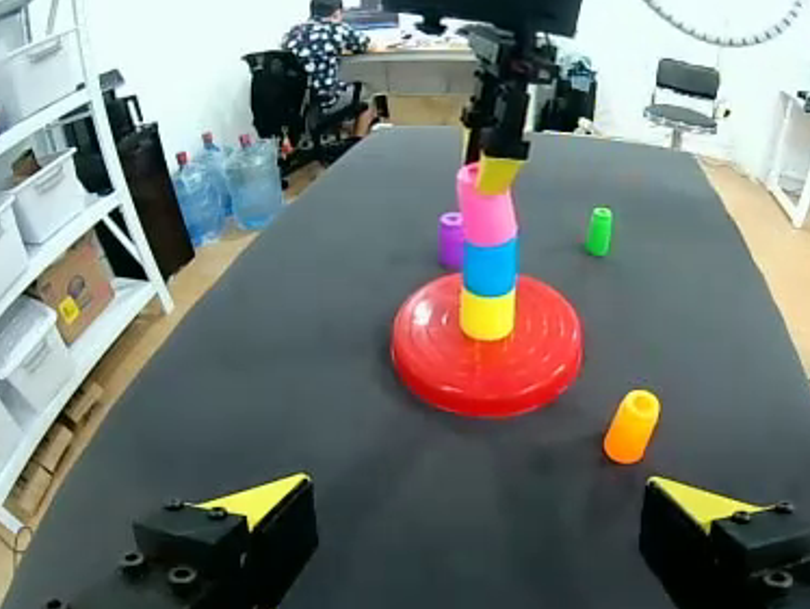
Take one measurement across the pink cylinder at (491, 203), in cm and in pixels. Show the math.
True size ~ 3.9 cm
Endpoints: (459, 209), (513, 200)
Size in pixels = sqrt((513 - 459)**2 + (209 - 200)**2) = 55 px
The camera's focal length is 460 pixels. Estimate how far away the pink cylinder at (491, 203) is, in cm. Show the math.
Distance = focal length * true size / size in pixels = 460 * 3.9 / 55 = 32.6 cm
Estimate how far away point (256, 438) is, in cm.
33.4
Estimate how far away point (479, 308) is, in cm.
37.4
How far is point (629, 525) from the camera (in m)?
0.282
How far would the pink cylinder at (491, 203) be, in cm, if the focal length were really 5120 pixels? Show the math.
Distance = focal length * true size / size in pixels = 5120 * 3.9 / 55 = 363.1 cm
